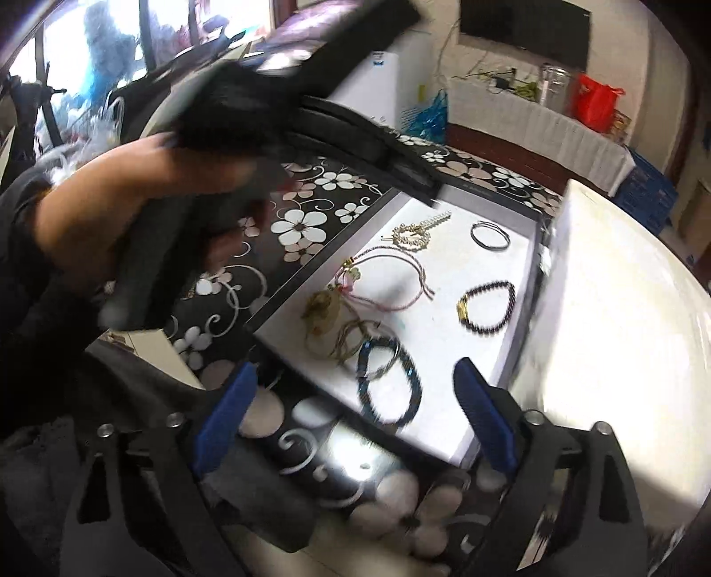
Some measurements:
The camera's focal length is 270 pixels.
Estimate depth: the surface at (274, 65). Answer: 6.4 centimeters, roughly.
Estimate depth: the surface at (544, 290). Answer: 17.9 centimeters, roughly.
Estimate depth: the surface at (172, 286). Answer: 11.2 centimeters, roughly.
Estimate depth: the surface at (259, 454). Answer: 15.8 centimeters, roughly.
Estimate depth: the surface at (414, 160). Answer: 11.0 centimeters, roughly.
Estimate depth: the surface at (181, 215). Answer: 9.8 centimeters, roughly.
